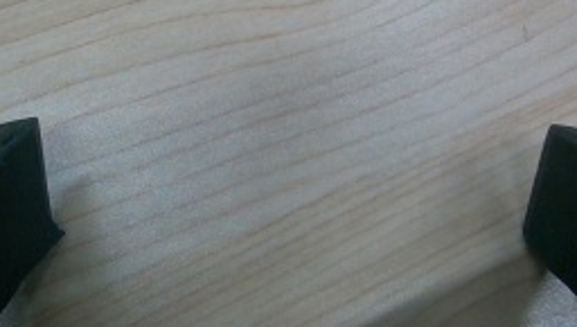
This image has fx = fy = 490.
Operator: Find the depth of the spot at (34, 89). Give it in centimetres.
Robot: Around 10.3 centimetres.
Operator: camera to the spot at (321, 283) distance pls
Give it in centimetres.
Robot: 9.5 centimetres.
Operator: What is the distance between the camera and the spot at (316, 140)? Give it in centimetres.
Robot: Around 10.5 centimetres.
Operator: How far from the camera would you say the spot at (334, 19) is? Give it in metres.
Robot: The camera is 0.116 metres from the spot at (334, 19).
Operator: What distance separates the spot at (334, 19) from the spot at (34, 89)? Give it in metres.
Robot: Looks like 0.071 metres.
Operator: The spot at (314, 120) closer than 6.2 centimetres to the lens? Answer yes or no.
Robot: no
